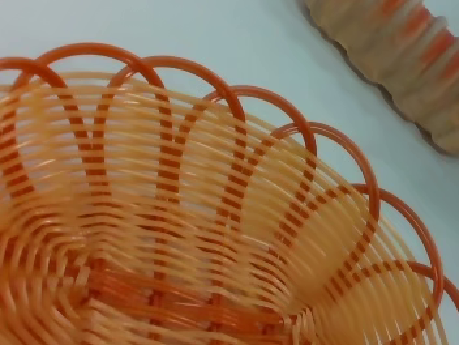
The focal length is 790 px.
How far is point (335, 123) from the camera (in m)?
0.37
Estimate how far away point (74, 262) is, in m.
0.23
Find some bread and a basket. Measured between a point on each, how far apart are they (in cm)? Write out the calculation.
Bread: pixel (410, 46), depth ≈ 38.3 cm
Basket: pixel (20, 184), depth ≈ 22.4 cm
Gap across the image ≈ 15.3 cm
Depth gap = 38.3 − 22.4 = 15.9 cm
Total distance = √(gap across the image² + depth gap²) = √(15.3² + 15.9²) = 22.1 cm
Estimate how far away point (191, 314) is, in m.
0.24
